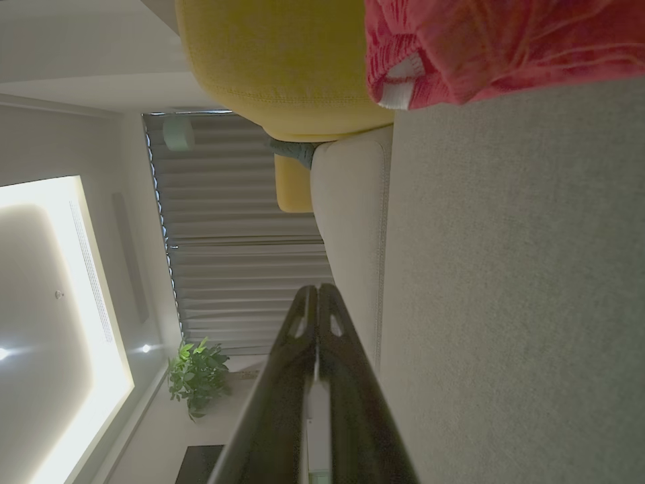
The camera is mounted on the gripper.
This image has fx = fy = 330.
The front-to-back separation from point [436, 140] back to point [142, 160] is 11.1 ft.
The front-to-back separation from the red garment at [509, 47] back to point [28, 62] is 5.1 ft.
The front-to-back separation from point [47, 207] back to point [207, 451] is 1.2 ft.
